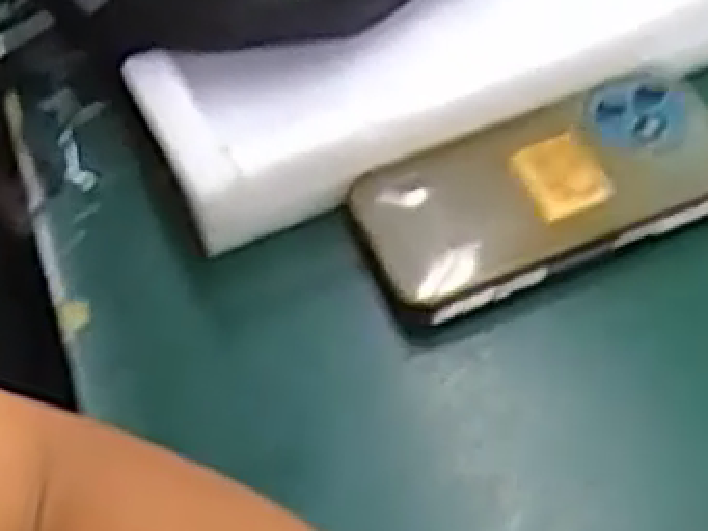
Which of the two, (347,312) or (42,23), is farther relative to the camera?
(42,23)

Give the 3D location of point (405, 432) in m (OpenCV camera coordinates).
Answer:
(0.021, 0.066, 0.538)

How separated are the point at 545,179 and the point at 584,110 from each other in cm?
4.9

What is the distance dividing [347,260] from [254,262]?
45 mm

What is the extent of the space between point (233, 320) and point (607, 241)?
0.16m

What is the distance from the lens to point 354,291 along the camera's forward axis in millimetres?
580

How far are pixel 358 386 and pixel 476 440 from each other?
0.06 meters

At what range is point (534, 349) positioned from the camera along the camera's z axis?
1.762ft

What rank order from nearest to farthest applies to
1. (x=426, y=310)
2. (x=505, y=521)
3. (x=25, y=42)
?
(x=505, y=521)
(x=426, y=310)
(x=25, y=42)

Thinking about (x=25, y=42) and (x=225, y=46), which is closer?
(x=225, y=46)

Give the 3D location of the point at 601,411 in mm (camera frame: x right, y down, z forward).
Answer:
(94, 55, 518)

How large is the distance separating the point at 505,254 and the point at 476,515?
11.3 cm

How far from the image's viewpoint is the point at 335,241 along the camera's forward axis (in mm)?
594

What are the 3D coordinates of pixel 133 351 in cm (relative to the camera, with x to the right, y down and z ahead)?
(-9.5, 3.7, 58.5)

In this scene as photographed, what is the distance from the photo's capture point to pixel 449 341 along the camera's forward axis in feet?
1.81

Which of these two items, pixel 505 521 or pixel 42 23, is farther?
pixel 42 23

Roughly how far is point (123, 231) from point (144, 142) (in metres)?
0.04

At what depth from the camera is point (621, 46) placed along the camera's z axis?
1.928 ft

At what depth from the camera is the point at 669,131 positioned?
58.2 cm

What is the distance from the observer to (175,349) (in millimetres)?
584

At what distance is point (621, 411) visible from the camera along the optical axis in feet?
1.69

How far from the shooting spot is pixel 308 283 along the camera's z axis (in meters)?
0.59

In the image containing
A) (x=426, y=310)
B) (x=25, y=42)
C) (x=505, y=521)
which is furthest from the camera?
(x=25, y=42)
